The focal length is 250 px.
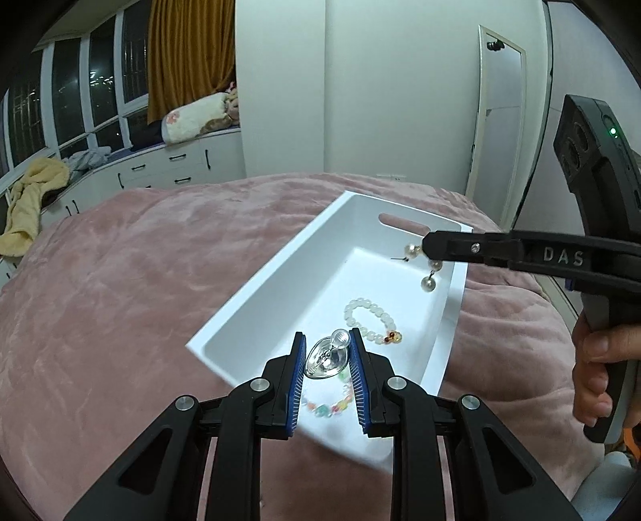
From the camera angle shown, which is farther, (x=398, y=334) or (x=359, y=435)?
(x=398, y=334)

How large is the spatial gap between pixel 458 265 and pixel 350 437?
0.202m

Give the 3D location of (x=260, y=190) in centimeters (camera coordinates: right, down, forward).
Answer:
(-14.9, -20.3, 54.9)

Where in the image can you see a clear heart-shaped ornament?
[325,359]

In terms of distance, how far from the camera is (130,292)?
31.8cm

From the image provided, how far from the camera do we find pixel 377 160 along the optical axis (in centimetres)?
115.7

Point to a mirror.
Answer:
(501, 116)

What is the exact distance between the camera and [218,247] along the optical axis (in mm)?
408

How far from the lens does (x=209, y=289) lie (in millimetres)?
338

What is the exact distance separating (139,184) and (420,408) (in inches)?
77.69

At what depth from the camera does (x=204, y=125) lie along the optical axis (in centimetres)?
112.1

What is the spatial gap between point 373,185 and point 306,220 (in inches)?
8.76

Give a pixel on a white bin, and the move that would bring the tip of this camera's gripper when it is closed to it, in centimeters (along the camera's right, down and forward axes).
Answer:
(281, 277), offset (-4.1, -3.4, 11.0)

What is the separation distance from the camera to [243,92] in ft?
2.634

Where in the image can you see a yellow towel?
[28,204]

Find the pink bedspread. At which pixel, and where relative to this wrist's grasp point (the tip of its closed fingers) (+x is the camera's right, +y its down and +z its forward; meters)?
(140, 289), offset (-0.301, -0.013, 0.196)

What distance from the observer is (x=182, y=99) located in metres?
1.312

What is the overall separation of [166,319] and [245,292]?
0.177 m

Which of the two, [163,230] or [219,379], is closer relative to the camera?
[219,379]

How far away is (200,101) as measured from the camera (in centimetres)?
105.8

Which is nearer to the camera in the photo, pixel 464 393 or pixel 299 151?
pixel 464 393

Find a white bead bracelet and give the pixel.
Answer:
(371, 319)

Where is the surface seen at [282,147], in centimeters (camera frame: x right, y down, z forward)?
(-18.5, -58.6, 100.4)
